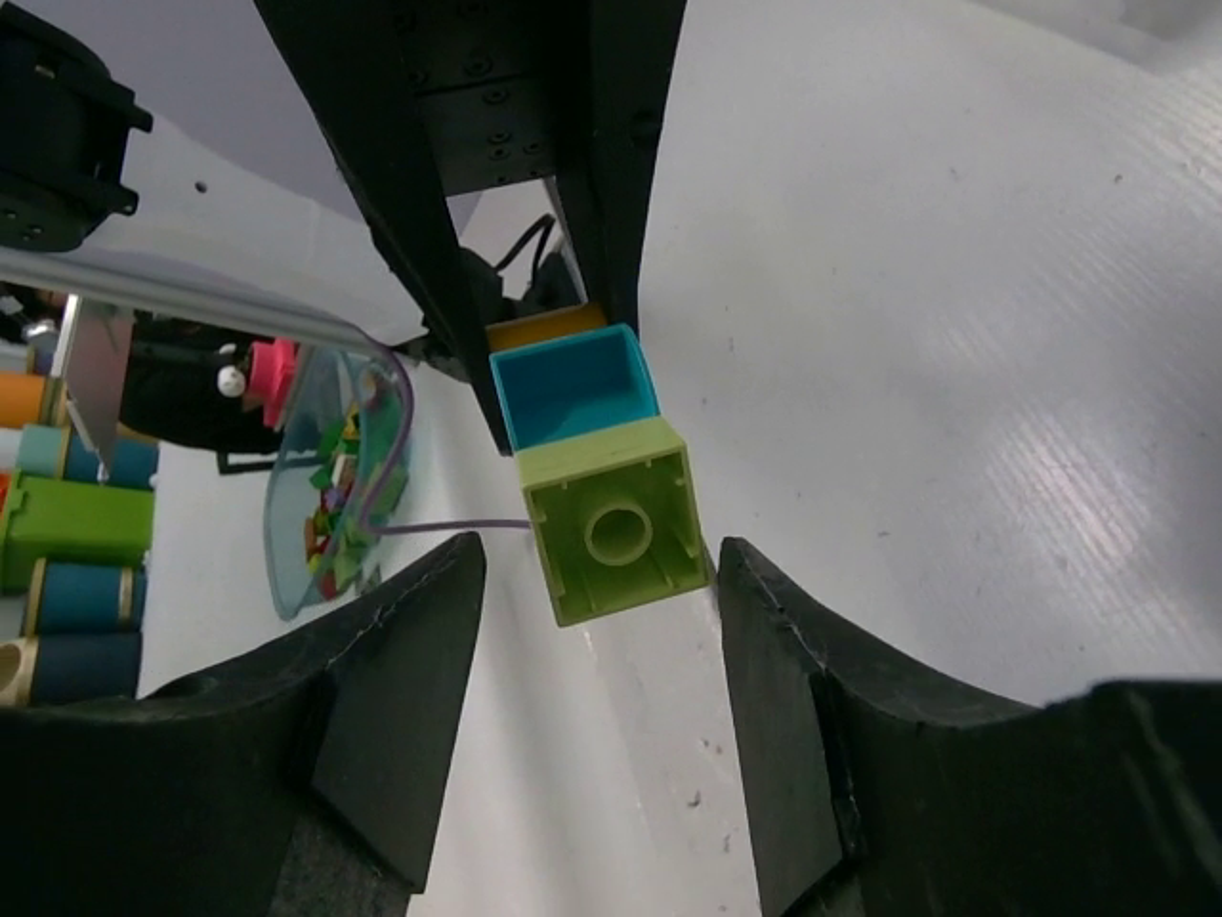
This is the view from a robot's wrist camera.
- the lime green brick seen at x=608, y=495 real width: 3.1 centimeters.
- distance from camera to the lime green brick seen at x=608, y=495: 14.1 centimeters.
